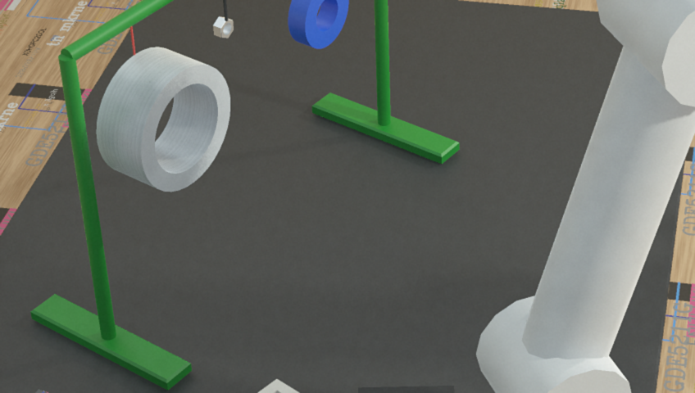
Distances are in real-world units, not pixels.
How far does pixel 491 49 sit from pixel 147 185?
417 millimetres

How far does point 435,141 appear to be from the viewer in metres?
1.72

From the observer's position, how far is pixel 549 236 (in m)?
1.61

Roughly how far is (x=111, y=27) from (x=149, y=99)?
0.06 m

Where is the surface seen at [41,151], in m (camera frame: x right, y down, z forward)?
(-0.524, -0.078, 3.021)

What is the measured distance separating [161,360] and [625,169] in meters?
0.48

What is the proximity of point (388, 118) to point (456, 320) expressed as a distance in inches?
11.57

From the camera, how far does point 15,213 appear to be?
166.9 cm

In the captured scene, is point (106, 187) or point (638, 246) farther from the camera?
point (106, 187)

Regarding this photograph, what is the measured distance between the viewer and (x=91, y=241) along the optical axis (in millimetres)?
1434

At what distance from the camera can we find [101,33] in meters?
1.35

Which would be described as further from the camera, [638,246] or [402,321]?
[402,321]

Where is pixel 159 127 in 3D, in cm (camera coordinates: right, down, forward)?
(-19.0, -7.0, 178.0)

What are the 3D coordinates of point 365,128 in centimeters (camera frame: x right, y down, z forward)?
(1.7, -6.8, 175.0)

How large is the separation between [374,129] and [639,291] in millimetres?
339

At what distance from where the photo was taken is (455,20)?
192.9 cm

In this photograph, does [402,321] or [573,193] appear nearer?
[573,193]

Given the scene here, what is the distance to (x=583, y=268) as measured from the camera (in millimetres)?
1213

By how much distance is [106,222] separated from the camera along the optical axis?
1.65 m

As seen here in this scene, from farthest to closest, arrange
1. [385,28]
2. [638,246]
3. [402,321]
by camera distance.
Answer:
1. [385,28]
2. [402,321]
3. [638,246]

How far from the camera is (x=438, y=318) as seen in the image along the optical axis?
1523mm

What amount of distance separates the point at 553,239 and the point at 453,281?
0.11 m

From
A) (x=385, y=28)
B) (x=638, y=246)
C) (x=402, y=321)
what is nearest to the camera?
(x=638, y=246)
